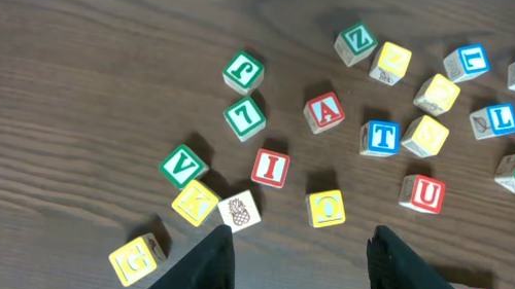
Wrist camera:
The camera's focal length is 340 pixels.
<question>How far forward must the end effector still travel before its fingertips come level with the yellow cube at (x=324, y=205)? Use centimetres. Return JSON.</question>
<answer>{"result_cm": 17.2}</answer>
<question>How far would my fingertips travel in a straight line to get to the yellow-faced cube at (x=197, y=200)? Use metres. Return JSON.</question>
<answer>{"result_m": 0.218}</answer>
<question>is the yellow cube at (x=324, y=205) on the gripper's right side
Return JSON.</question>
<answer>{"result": true}</answer>
